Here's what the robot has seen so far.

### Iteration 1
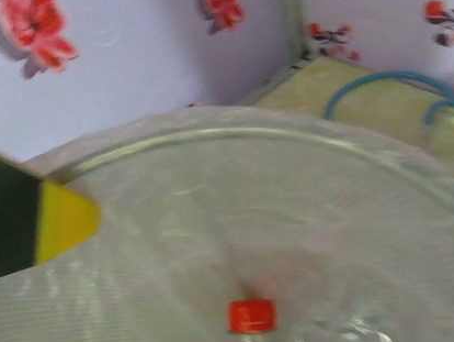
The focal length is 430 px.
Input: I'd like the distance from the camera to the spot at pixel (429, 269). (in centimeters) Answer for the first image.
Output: About 15.3 centimeters
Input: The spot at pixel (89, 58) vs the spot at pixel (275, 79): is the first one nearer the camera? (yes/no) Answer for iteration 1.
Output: Yes

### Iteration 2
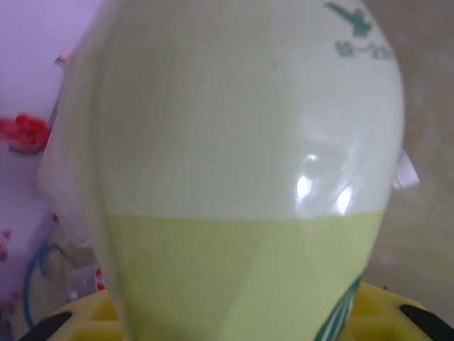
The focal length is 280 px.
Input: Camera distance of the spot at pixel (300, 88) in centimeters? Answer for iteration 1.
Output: About 69.4 centimeters
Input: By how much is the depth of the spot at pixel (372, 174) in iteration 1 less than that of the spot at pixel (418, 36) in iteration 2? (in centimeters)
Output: 9.6 centimeters

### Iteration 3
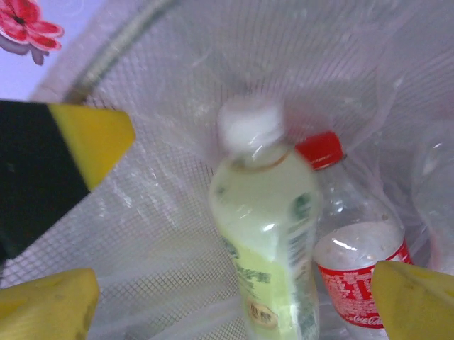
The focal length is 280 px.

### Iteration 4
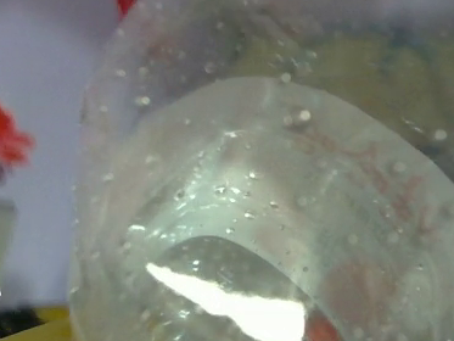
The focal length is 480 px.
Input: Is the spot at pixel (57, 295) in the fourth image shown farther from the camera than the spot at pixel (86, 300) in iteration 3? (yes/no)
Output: Yes

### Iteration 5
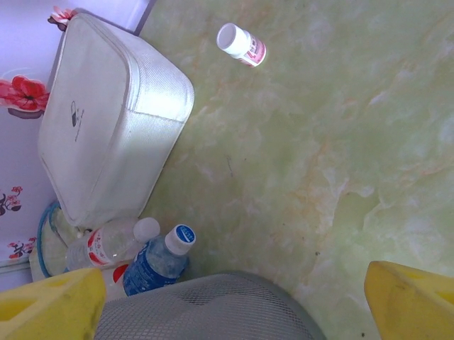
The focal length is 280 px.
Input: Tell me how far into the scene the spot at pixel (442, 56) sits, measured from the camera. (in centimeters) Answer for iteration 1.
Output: About 57.9 centimeters
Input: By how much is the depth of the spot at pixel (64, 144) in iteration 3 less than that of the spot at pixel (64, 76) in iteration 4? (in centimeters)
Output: 54.6 centimeters

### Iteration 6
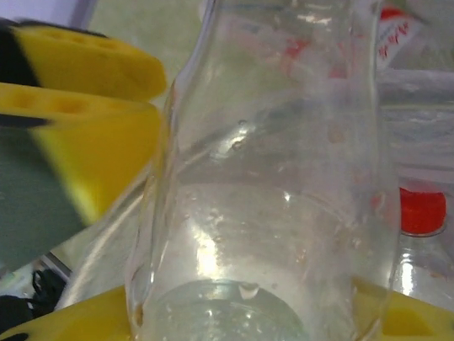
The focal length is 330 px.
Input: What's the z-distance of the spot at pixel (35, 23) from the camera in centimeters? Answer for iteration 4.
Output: About 60.3 centimeters
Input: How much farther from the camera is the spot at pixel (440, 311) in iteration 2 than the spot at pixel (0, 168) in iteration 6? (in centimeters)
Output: 13.3 centimeters
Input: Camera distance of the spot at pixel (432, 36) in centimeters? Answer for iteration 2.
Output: About 24.6 centimeters
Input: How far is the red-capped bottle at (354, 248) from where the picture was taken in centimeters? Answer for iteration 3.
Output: About 17.1 centimeters
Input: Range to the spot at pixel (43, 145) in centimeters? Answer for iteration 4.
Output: About 64.6 centimeters
